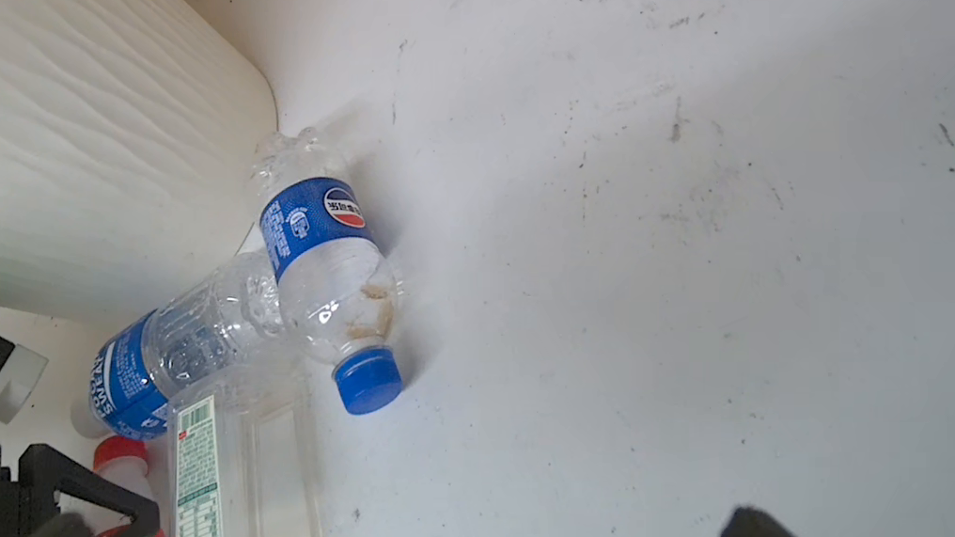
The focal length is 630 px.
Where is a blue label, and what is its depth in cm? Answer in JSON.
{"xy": [316, 213], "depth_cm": 33.4}
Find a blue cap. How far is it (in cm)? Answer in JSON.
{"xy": [366, 378], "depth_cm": 29.8}
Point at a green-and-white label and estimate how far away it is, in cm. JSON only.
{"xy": [196, 429], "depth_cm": 31.5}
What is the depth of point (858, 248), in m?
0.243
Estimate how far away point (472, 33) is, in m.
0.396
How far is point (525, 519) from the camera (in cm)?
27.0
